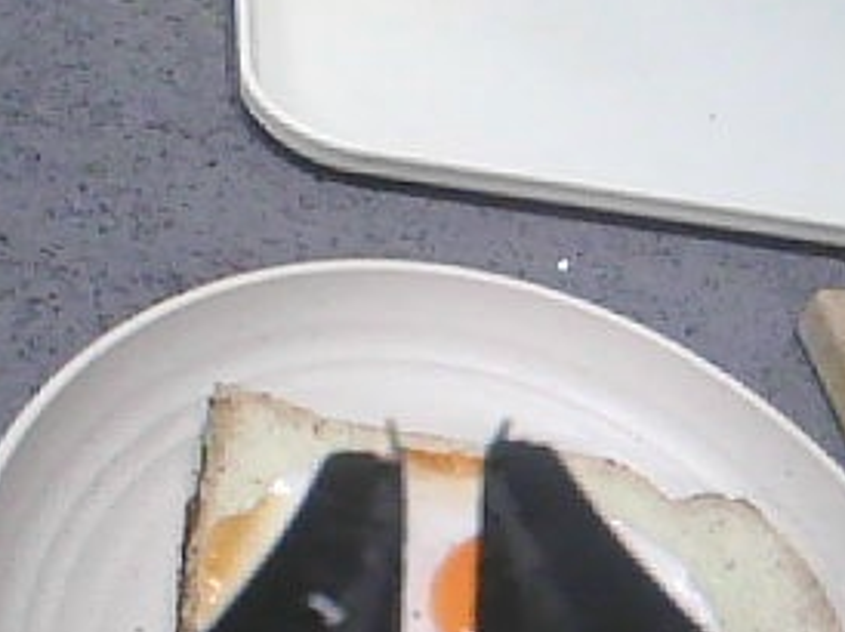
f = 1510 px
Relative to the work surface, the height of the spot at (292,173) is 0 cm.
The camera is 25 cm above the work surface.
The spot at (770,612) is 2 cm above the work surface.
